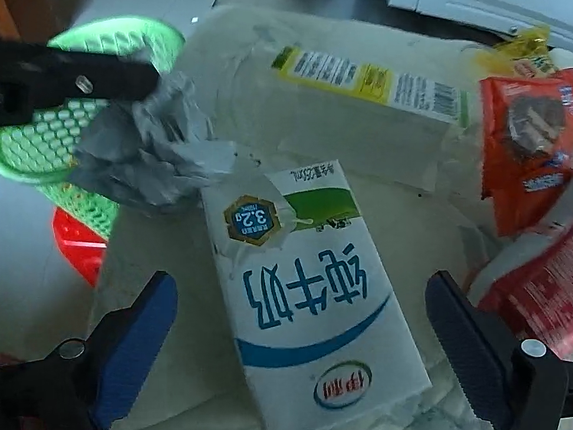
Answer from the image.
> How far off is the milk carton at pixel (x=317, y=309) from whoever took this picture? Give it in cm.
12.6 cm.
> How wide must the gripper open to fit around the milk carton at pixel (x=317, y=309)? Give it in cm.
6.2 cm wide.
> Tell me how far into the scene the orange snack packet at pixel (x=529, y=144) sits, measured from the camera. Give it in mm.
162 mm or so.
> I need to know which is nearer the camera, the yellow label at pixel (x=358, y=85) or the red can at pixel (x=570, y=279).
The red can is closer.
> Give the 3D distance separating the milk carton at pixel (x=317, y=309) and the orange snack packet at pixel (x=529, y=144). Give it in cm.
Just about 13.6 cm.
